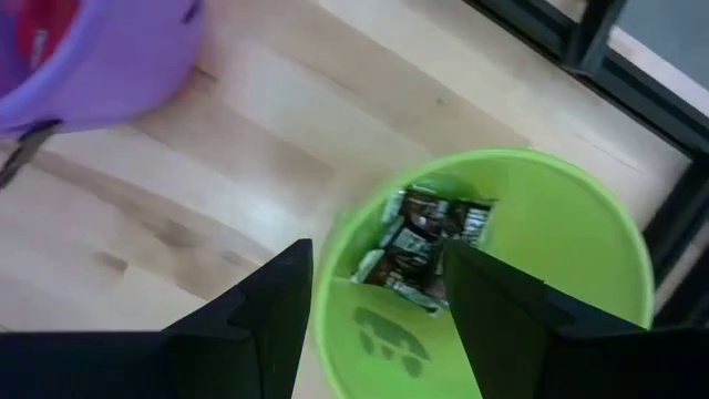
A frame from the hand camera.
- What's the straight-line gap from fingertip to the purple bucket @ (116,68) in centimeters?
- About 12.3 centimeters from the purple bucket @ (116,68).
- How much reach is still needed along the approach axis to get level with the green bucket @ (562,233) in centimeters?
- Looks like 7.5 centimeters.
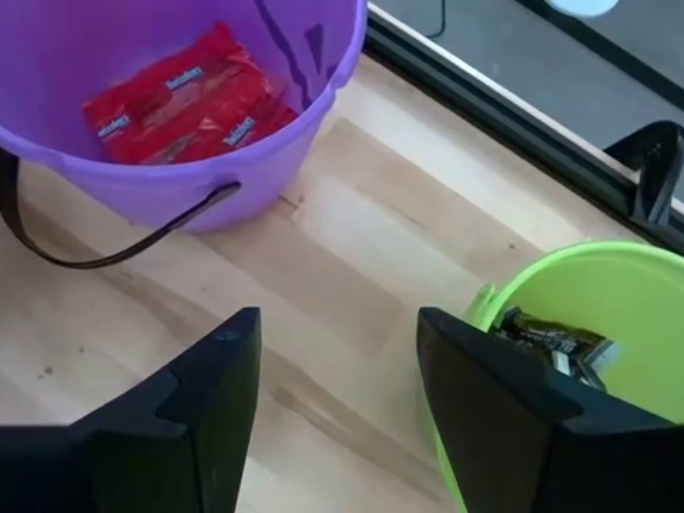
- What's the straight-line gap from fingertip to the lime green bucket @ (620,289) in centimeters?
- About 19.0 centimeters from the lime green bucket @ (620,289).
